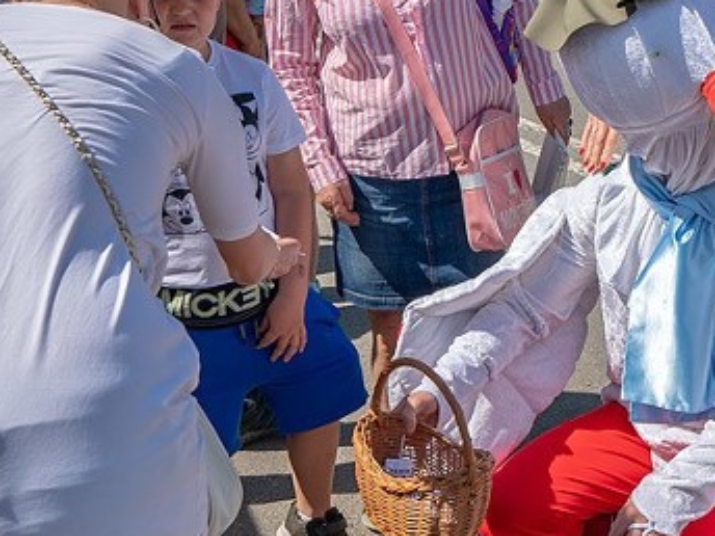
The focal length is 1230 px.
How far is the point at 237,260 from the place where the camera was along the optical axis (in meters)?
2.00

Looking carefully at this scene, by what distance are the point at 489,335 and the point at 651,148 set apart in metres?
0.56

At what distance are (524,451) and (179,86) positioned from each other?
1.40 m

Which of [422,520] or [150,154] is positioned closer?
[150,154]

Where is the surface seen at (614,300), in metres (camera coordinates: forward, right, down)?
(2.72, 0.57, 0.07)

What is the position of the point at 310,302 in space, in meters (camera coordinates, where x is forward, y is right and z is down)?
(3.13, -0.11, 0.09)

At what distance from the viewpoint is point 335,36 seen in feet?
10.6

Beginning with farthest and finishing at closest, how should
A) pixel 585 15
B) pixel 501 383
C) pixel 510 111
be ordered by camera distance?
pixel 510 111 → pixel 501 383 → pixel 585 15

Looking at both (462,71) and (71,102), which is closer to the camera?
(71,102)

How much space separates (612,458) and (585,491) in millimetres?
97

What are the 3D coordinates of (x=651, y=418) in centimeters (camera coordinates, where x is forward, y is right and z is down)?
(265, 64, 33)

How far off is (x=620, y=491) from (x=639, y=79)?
0.90m

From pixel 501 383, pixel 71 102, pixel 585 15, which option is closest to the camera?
pixel 71 102

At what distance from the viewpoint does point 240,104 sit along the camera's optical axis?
2728 mm

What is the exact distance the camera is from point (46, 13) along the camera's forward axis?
171cm

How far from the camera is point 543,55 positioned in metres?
3.41

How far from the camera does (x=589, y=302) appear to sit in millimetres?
2858

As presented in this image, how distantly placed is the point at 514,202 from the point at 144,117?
5.87ft

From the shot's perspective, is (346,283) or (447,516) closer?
(447,516)

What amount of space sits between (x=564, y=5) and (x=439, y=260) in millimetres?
1126

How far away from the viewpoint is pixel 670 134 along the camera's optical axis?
2.46 metres

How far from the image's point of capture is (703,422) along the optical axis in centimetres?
258

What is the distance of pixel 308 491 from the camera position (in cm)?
322
